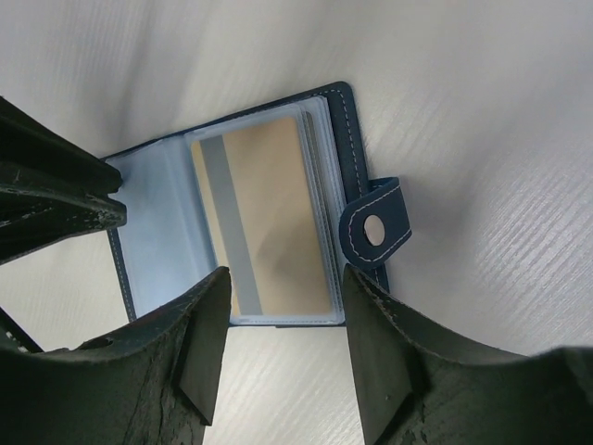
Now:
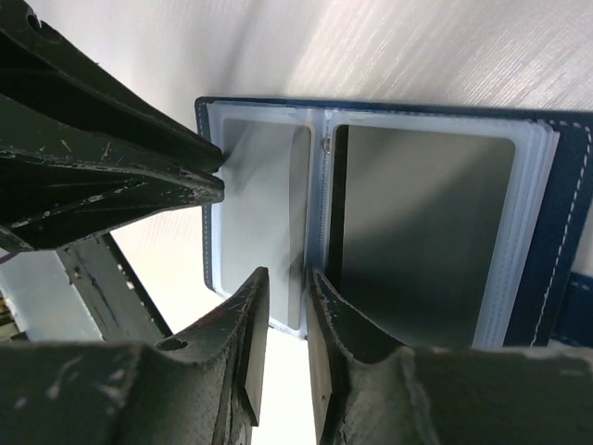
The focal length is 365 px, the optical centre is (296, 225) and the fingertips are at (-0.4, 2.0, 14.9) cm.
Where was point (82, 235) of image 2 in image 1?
out of view
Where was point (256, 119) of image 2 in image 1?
[142, 157]
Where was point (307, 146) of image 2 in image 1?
[178, 168]
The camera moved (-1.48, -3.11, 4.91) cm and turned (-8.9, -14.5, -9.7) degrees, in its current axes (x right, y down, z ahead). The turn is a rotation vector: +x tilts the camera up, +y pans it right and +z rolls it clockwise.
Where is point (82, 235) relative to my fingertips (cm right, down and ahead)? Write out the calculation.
Same point in image 1: out of view, so can't triangulate
Estimated depth: about 15.0 cm
Right of the camera = (x - centre x) * depth / focal length = (82 - 296) * 15.0 / 365 = -8.8 cm
Down from the camera = (y - centre y) * depth / focal length = (235 - 225) * 15.0 / 365 = 0.4 cm
From the fingertips = (right, down, depth) - fingertips = (-8.8, 0.4, 15.0) - (-0.4, 2.0, 14.9) = (-8.4, -1.6, 0.1) cm
Between the fingers? no
